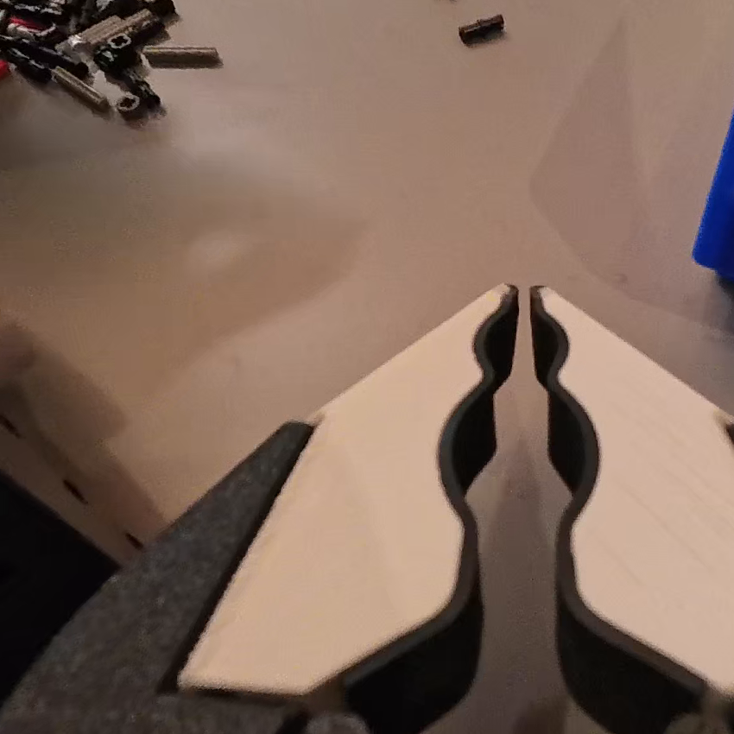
Prompt: Answer this for the image: the spot at pixel x=553, y=481 closer to the camera than the spot at pixel x=364, y=169?
Response: Yes.

Prompt: Work out how far the spot at pixel x=708, y=575 is from the camera's viewpoint. (in inches)
Response: 2.7 inches.

Prompt: I need to know if the spot at pixel x=123, y=222 is closer than 20 inches to the camera.
Response: Yes.

Prompt: From this vantage point, how far off is the spot at pixel x=15, y=253? (in inches)
Response: 8.9 inches.

